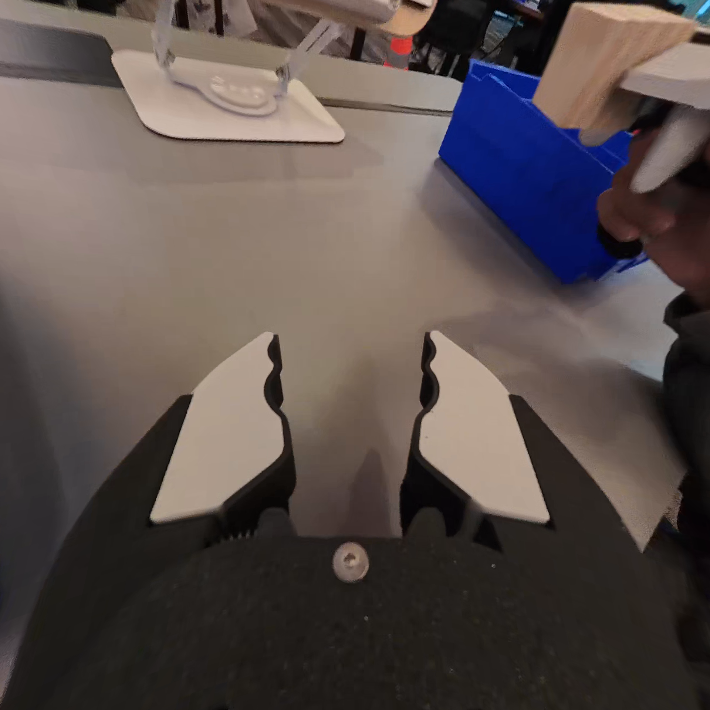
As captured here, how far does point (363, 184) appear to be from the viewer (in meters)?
0.342

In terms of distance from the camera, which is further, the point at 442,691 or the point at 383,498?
the point at 383,498

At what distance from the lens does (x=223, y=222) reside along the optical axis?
249 mm

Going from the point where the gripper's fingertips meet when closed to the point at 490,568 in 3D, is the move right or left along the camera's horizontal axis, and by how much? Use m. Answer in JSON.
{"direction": "right", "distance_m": 0.023}

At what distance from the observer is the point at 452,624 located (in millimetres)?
43

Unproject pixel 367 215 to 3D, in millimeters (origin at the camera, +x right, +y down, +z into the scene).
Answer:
(13, -146, 312)

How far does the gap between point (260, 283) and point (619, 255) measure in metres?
0.290

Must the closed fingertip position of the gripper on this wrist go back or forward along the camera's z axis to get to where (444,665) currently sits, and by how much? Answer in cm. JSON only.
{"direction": "back", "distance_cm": 10.4}

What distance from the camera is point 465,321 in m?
0.271

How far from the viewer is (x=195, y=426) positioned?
3.11 inches

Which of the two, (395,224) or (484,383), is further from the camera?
(395,224)

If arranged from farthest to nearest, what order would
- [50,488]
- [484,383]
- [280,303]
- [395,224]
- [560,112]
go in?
[395,224], [280,303], [560,112], [50,488], [484,383]

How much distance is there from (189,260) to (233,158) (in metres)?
0.148

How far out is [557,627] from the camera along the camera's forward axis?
42 millimetres

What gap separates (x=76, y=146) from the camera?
245 millimetres

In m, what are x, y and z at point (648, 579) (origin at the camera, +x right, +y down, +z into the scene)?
(0.050, 0.038, 0.050)

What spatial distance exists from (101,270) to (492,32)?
623.9 cm

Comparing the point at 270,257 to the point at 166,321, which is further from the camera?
the point at 270,257

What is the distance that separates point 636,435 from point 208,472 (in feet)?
1.113

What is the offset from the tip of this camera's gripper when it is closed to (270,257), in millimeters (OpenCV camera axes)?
(-68, -70, 100)

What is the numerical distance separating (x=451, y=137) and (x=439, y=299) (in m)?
0.288

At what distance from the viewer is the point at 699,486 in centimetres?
25.1

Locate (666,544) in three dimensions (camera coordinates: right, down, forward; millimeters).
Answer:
(293, 178, 280)

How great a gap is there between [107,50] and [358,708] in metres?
0.557

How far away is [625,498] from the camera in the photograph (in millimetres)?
220

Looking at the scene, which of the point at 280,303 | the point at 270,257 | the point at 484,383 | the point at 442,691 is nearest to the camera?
the point at 442,691

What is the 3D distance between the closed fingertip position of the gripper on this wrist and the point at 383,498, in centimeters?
9.9
